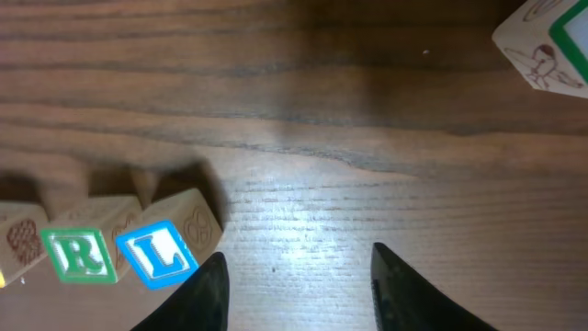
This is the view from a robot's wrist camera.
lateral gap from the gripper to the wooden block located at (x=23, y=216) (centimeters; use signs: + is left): +14.1
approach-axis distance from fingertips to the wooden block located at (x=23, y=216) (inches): 2.3
